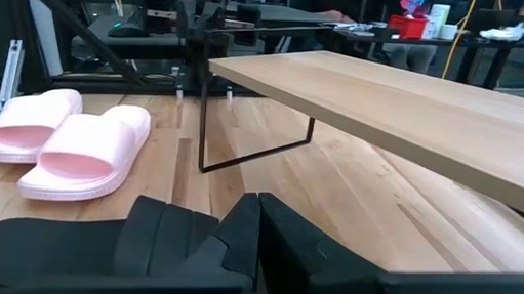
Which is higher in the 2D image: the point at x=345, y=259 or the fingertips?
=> The fingertips are higher in the 2D image.
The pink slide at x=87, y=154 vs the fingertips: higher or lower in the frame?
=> In the frame, the pink slide at x=87, y=154 appears higher than the fingertips.
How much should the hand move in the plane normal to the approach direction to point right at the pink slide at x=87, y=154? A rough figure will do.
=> It's 0.17m to the left and 0.08m down.
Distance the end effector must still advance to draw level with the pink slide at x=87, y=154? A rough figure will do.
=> 0.25m from the fingertips.
